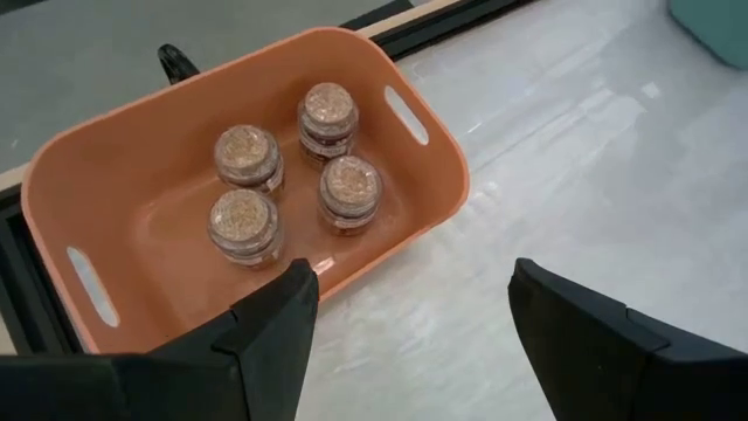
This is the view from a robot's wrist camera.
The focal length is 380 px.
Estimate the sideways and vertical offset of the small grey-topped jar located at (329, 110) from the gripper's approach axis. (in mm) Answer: 42 millimeters to the left, then 35 millimeters up.
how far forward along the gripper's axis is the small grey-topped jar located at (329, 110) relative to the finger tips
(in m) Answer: 0.153 meters.
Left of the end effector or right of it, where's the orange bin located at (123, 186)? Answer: Left.
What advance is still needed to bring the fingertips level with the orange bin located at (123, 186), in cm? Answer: 12.9 centimeters.
